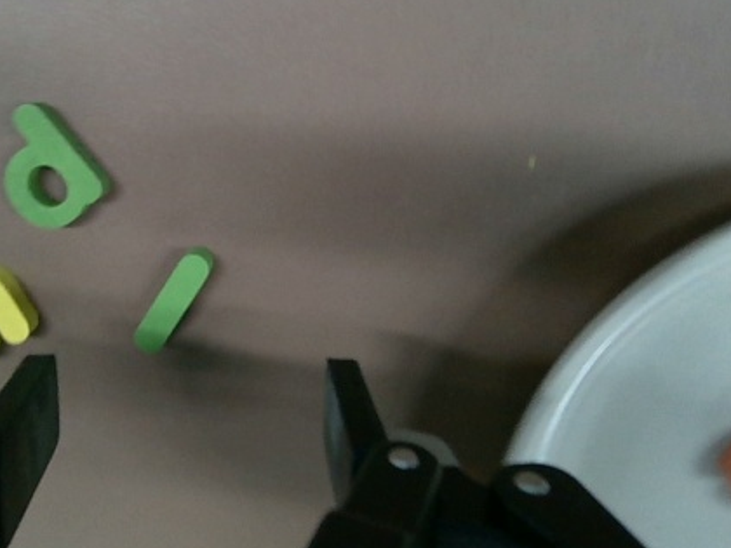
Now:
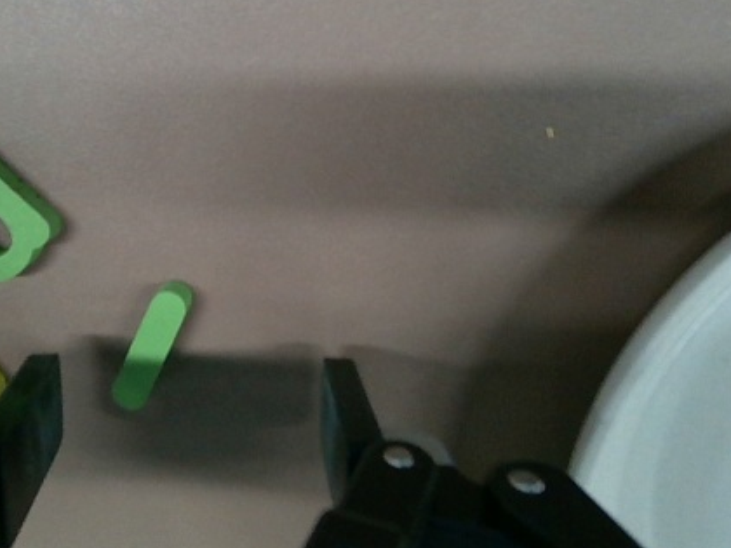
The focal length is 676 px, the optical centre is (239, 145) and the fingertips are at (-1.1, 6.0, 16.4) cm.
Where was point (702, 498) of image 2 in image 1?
[621, 480]
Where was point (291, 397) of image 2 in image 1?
[287, 359]
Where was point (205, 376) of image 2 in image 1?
[216, 333]
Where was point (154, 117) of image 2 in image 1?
[202, 104]
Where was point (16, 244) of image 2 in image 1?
[70, 198]
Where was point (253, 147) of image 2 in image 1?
[283, 141]
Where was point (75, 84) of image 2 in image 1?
[139, 68]
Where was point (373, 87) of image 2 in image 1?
[393, 106]
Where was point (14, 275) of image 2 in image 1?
[63, 225]
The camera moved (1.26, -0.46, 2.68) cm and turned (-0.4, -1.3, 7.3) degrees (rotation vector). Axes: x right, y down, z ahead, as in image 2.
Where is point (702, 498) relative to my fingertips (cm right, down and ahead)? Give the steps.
In image 1: (621, 480)
Lens distortion: small
Corrected for the turn = (621, 480) rotated by (0.4, 1.3, -7.3) degrees = (680, 426)
Parallax in y = 426 − 498 = -72 px
Pixels from centre = 426 − 145 = 281 px
Depth = (focal length × move down − pixels from centre × move ahead) ÷ parallax = (676 × (-0.46) − 281 × 2.68) ÷ (-72) = (-310.96 − 753.08) ÷ (-72) = -1064.04 ÷ (-72) = 14.8 cm
Right of the camera ≈ 10.3 cm
Down from the camera ≈ 7.9 cm
From the fingertips = (right, down, depth) − fingertips = (10.3, 7.9, 14.8) − (-1.1, 6.0, 16.4) = (11.4, 1.9, -1.6) cm
Between the fingers? no
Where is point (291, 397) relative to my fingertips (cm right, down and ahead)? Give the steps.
In image 1: (287, 359)
Lens distortion: small
Corrected for the turn = (287, 359) rotated by (0.4, 1.3, -7.3) degrees = (329, 346)
Parallax in y = 346 − 397 = -51 px
Pixels from centre = 346 − 145 = 201 px
Depth = (focal length × move down − pixels from centre × move ahead) ÷ parallax = (676 × (-0.46) − 201 × 2.68) ÷ (-51) = (-310.96 − 538.68) ÷ (-51) = -849.64 ÷ (-51) = 16.7 cm
Right of the camera = (x − centre x) × depth ÷ focal length = (291 − 239) × 16.7 ÷ 676 = 1.3 cm
Down from the camera = (y − centre y) × depth ÷ focal length = (397 − 145) × 16.7 ÷ 676 = 6.2 cm
From the fingertips = (right, down, depth) − fingertips = (1.3, 6.2, 16.7) − (-1.1, 6.0, 16.4) = (2.4, 0.2, 0.3) cm
Between the fingers? maybe
